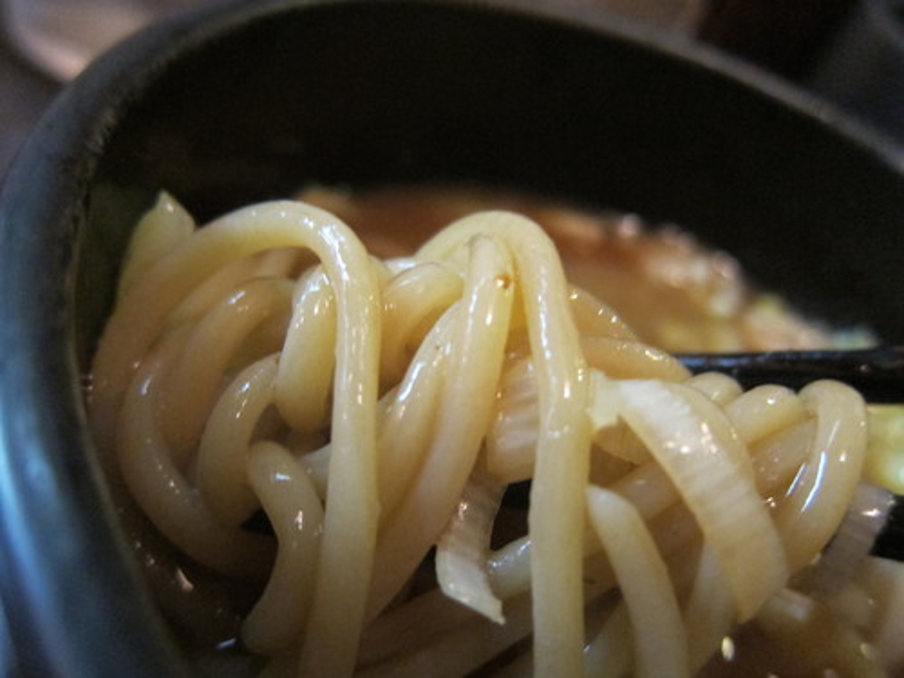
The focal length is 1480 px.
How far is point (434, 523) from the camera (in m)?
0.18
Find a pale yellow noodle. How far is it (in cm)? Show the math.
Position in the image: (452, 422)
Opposite edges: (380, 610), (503, 252)
Size in pixels = sqrt((503 - 380)**2 + (610 - 252)**2) = 379 px
Real size ~ 4.6 cm
Distance from the camera = focal length * real size / size in pixels = 1480 * 4.6 / 379 = 18.0 cm
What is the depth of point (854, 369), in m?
0.21
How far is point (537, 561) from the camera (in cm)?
17.1
